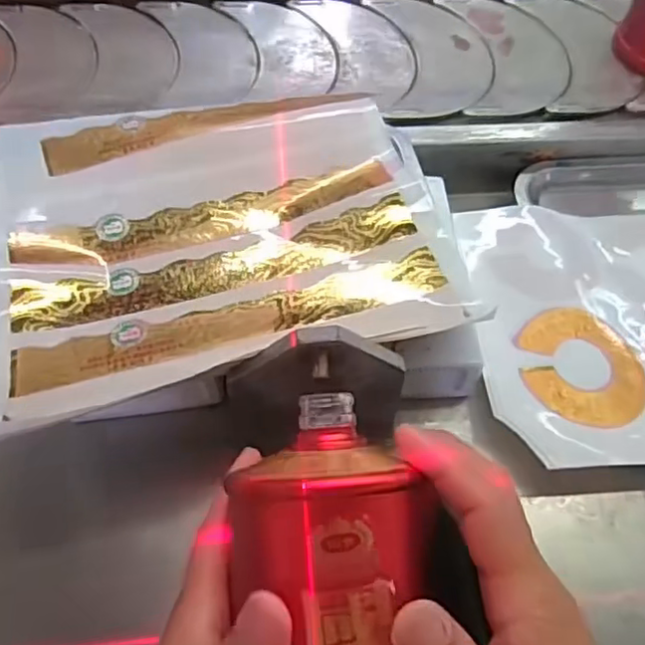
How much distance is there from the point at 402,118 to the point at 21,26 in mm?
382

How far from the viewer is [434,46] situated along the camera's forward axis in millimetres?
590

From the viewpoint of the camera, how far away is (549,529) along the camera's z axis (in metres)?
0.397

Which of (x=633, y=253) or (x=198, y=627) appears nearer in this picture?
(x=198, y=627)

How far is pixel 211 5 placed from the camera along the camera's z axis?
23.85 inches

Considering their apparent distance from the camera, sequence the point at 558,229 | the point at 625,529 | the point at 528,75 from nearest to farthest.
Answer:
the point at 625,529 < the point at 558,229 < the point at 528,75

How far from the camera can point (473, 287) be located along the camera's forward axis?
1.519ft

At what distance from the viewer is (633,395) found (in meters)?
0.421

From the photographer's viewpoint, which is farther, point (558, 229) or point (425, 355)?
point (558, 229)

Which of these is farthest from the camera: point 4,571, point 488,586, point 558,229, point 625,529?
point 558,229

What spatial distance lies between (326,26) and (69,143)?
0.926 ft

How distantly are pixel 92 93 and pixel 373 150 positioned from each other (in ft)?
0.893

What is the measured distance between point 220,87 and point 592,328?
1.254ft

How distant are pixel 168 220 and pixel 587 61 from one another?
1.428 feet

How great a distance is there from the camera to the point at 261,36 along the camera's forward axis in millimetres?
591

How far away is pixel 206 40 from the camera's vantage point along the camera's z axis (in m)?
0.589

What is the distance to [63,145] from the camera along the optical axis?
18.59 inches

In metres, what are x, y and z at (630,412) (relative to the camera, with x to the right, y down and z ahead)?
(0.201, 0.056, 0.412)

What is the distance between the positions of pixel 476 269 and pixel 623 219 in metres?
0.152

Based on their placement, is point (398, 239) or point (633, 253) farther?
point (633, 253)

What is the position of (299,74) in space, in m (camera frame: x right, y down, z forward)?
(-0.022, -0.237, 0.572)

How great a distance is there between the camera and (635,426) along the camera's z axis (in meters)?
0.406

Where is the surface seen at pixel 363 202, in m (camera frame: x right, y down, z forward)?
(0.030, -0.090, 0.451)
